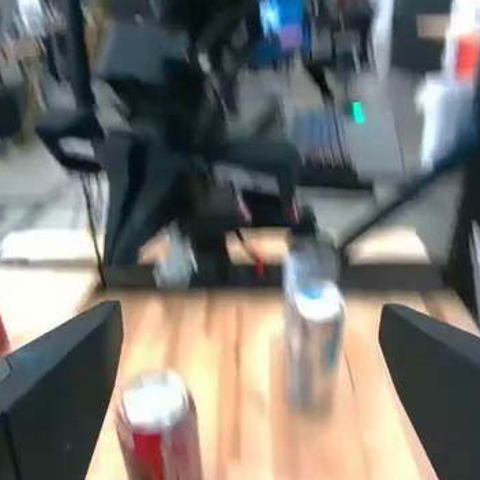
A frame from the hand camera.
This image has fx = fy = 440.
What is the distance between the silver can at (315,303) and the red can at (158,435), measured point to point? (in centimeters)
19.0 cm
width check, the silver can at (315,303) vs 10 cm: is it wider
No
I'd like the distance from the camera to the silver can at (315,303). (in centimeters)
42.5 cm
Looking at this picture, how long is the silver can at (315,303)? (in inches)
5.5 in
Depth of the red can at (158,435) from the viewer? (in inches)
12.8 in
